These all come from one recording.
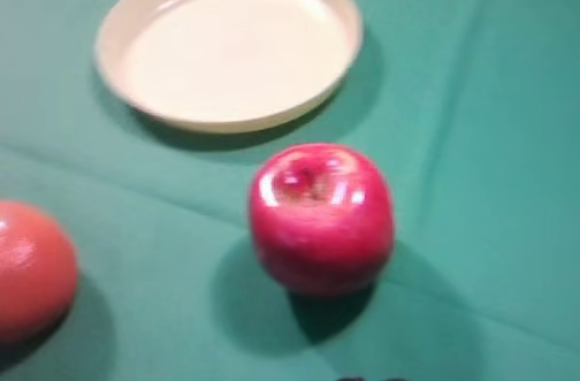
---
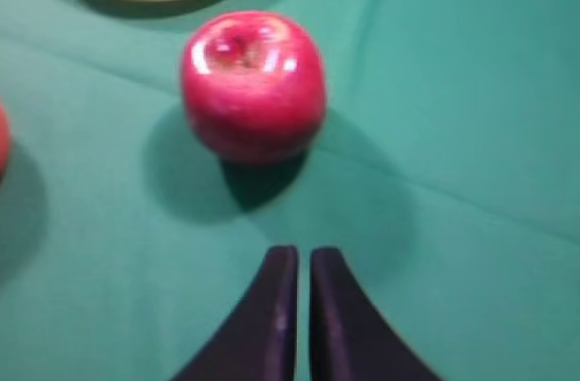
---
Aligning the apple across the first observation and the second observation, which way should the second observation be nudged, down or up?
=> down
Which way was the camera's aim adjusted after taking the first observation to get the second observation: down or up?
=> down
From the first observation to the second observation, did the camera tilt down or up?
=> down
